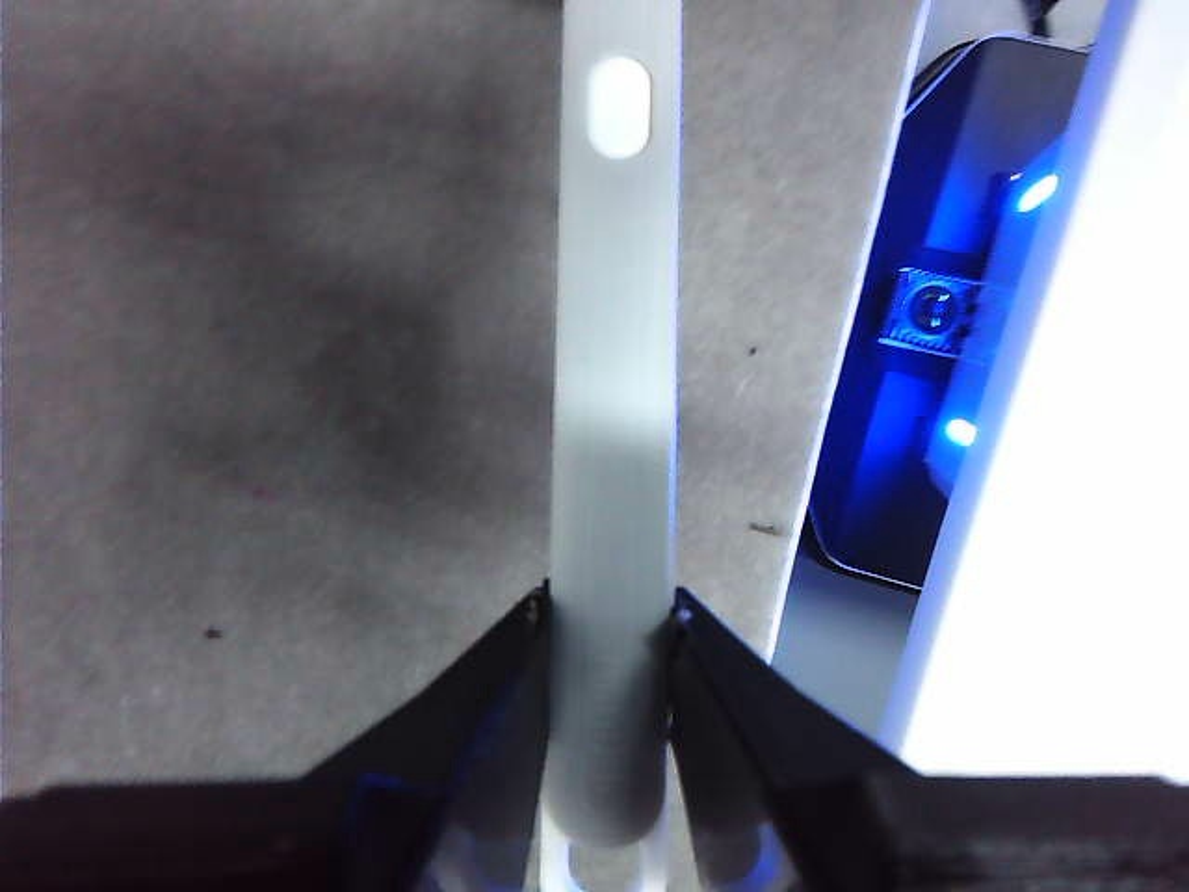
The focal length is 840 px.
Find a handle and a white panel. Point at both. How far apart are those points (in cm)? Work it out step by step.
Handle: pixel (614, 372), depth ≈ 11.7 cm
White panel: pixel (1059, 560), depth ≈ 21.7 cm
Difference across the image ≈ 12.1 cm
Depth difference = 21.7 - 11.7 = 10.0 cm
Straight-line distance = √(difference across the image² + depth difference²) = √(12.1² + 10.0²) = 15.7 cm
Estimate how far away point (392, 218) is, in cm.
22.6
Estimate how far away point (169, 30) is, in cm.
22.8
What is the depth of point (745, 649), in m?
0.108
